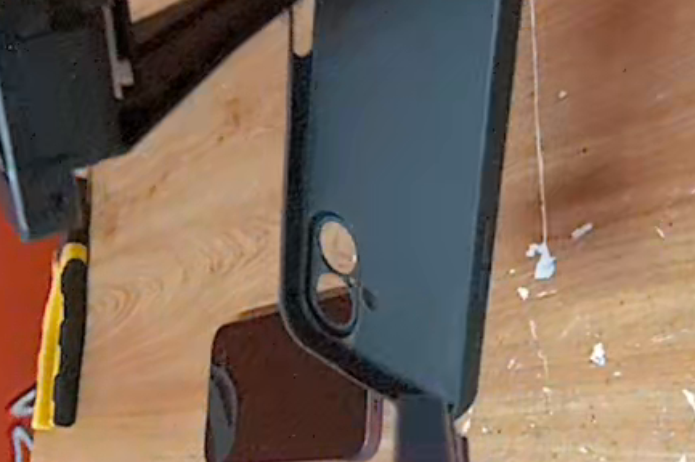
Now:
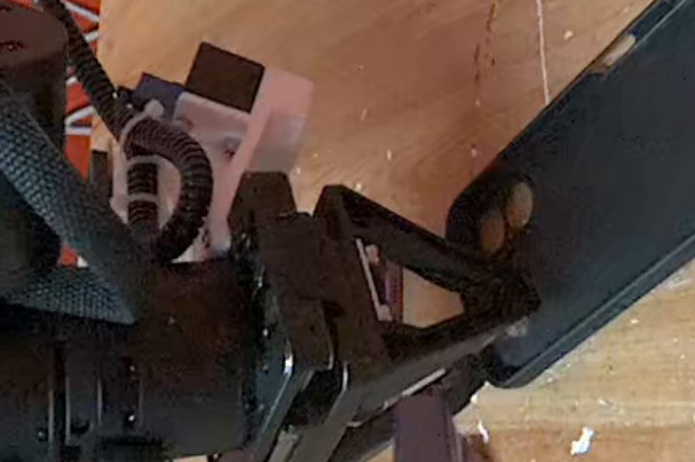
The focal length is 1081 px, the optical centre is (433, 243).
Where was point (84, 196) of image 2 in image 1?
moved
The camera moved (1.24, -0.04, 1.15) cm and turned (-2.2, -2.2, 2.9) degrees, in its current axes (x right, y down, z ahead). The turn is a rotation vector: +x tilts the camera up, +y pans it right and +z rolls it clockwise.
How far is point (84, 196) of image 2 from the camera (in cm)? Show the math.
In image 1: it moved, so can't triangulate
Estimated depth: about 26.7 cm
